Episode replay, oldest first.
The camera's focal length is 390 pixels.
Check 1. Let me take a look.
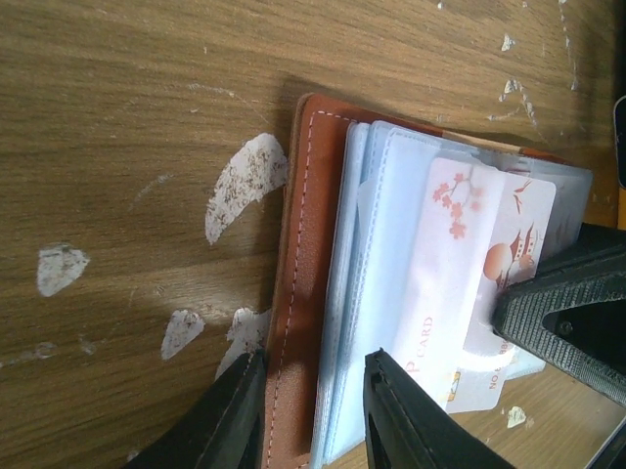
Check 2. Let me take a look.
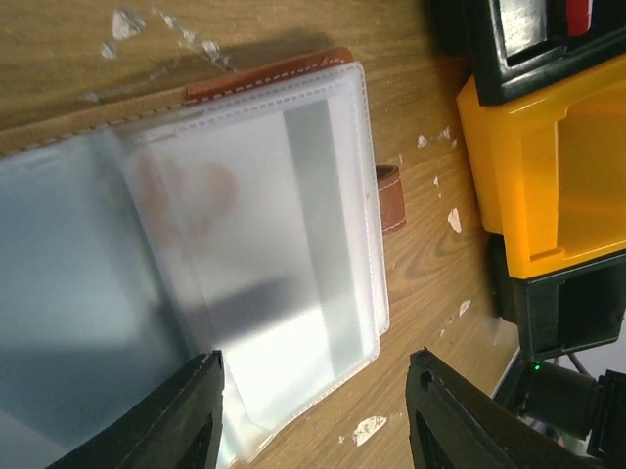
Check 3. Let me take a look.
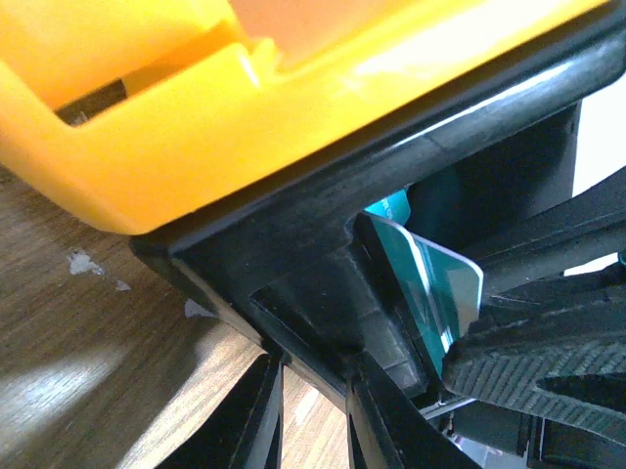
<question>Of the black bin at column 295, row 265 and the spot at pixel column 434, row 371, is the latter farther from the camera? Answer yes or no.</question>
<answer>Yes.</answer>
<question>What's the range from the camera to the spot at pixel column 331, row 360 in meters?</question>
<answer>0.088 m.</answer>
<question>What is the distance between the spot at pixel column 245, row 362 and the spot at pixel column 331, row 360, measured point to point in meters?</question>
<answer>0.038 m.</answer>
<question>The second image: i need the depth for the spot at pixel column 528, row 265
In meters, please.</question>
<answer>0.215 m.</answer>
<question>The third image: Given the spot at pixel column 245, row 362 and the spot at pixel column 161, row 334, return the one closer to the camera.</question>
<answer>The spot at pixel column 161, row 334.</answer>
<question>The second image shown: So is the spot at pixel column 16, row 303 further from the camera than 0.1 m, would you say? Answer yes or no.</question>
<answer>No.</answer>
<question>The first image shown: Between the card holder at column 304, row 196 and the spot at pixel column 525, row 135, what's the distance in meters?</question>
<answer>0.118 m.</answer>
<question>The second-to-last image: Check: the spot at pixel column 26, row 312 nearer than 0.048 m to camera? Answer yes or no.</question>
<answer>No.</answer>
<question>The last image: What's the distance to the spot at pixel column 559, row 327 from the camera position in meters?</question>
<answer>0.061 m.</answer>
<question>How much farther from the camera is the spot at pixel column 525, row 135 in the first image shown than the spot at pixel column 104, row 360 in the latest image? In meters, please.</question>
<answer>0.080 m.</answer>
